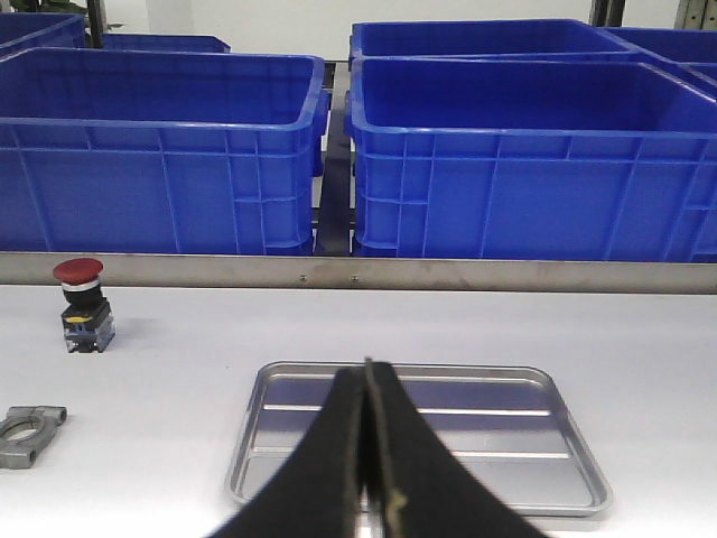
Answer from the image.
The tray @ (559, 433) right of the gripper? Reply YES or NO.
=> YES
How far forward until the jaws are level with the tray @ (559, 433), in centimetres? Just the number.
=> 22.8
